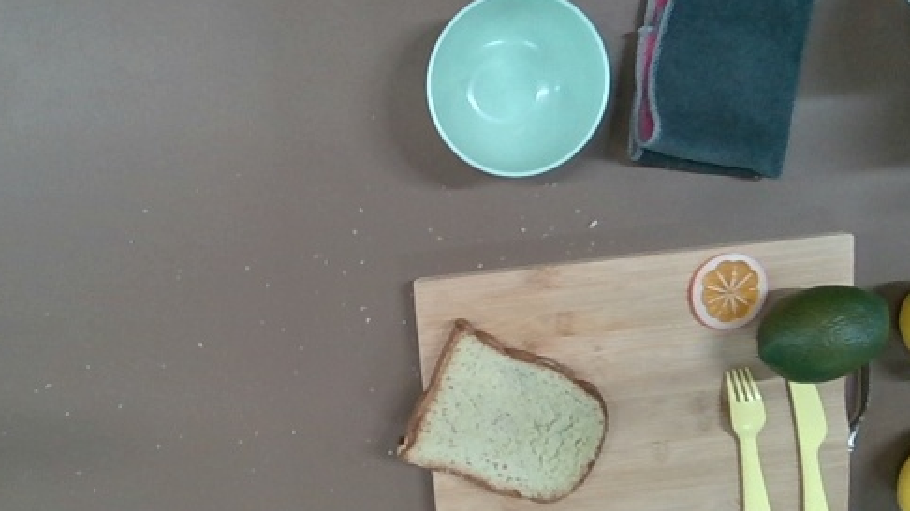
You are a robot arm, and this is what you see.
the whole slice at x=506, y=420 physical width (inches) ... 5.5
